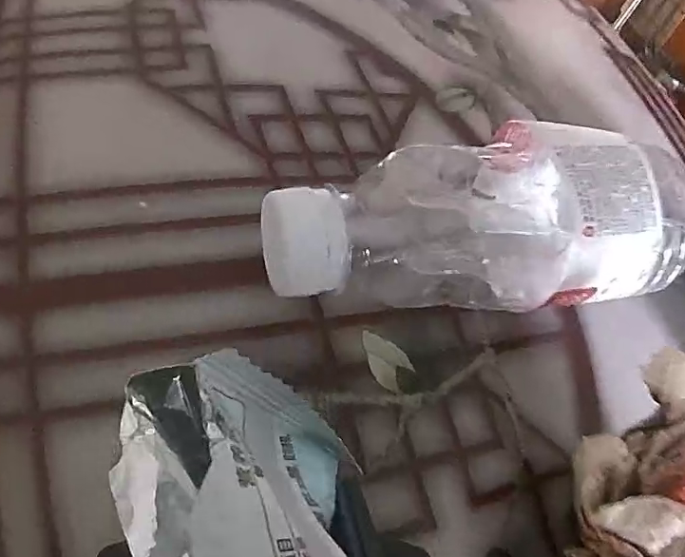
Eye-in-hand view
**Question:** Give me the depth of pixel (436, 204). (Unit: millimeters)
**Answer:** Roughly 170 millimeters from the viewpoint.

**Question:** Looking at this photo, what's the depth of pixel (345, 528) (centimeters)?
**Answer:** Somewhere near 9.2 centimeters.

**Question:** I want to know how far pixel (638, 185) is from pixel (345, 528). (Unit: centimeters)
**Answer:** Best guess: 16.2 centimeters.

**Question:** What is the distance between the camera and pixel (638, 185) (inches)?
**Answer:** I'd estimate 7.4 inches.

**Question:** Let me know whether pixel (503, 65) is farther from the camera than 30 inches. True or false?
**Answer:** False

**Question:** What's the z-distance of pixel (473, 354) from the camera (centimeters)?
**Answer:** That's 19.6 centimeters.

